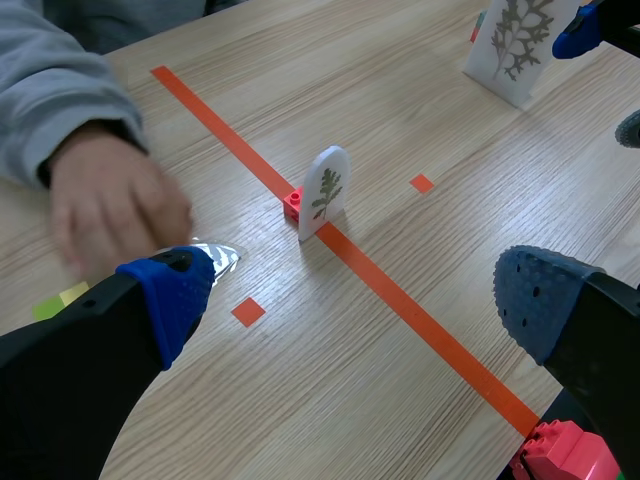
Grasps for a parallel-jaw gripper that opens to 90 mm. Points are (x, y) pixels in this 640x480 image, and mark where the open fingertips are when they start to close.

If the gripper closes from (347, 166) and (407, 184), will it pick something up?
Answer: No

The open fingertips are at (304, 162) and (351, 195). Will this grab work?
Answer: Yes

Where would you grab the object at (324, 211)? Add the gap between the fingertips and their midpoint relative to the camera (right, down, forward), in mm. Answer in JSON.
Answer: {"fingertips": [[303, 162], [347, 200]], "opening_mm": 52, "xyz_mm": [1, -54, 316]}

